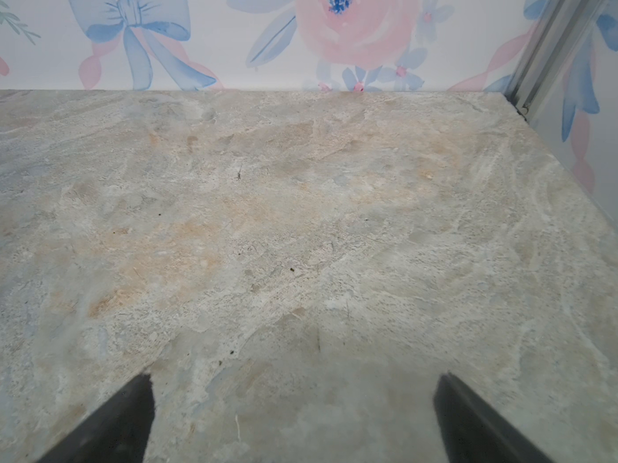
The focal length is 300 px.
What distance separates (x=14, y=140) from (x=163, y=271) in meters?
0.263

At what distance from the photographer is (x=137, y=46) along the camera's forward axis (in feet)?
1.212

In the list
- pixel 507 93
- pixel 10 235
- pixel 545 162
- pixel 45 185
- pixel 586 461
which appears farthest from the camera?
pixel 507 93

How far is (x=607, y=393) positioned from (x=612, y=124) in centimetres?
27.7

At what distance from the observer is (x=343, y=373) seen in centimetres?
17.6

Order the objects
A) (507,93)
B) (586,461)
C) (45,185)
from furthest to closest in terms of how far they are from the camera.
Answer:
(507,93) > (45,185) > (586,461)

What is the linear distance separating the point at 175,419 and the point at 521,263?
24.6 cm

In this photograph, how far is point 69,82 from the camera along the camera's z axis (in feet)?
1.309

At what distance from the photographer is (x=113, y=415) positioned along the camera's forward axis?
0.246 ft

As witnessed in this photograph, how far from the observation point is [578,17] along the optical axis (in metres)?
0.334

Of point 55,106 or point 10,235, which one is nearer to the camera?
point 10,235

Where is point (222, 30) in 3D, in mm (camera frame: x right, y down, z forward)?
(-109, -236, 361)

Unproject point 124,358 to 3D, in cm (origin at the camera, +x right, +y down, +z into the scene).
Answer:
(-11.0, 7.1, 17.6)

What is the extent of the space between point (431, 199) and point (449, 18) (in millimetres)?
243

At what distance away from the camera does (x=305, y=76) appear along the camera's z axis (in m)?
0.403

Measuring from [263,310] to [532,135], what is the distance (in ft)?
1.091

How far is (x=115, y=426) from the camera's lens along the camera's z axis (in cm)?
7.4

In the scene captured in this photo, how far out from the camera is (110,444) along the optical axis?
0.072m

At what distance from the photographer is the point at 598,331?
19.6 centimetres

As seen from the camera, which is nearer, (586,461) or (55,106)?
(586,461)

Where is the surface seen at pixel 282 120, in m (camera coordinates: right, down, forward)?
(-0.032, -0.119, 0.337)

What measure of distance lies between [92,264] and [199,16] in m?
0.301

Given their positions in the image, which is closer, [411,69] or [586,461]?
[586,461]
